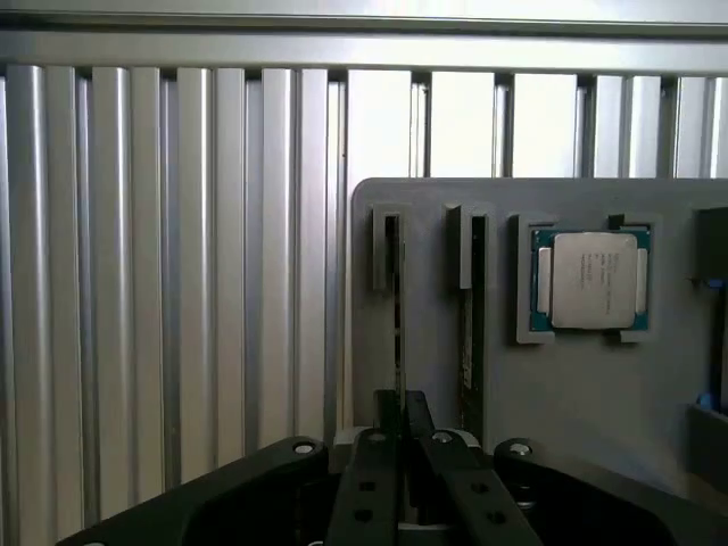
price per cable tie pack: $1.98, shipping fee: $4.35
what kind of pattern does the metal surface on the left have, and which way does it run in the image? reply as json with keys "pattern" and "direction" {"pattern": "ridged slats", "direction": "vertical"}
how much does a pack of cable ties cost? $1.98
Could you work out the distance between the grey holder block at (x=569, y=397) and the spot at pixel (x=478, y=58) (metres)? 0.166 m
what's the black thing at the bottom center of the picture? it's the robot's or hand-held gripper, with its fingers pointing up into the view.
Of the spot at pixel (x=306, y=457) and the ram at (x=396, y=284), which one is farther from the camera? the ram at (x=396, y=284)
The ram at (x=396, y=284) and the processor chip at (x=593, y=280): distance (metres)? 0.085 m
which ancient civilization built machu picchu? the inca
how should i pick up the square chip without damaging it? hold it gently by its edges and don't touch the contacts underneath.
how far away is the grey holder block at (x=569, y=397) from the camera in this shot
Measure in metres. 0.209 m
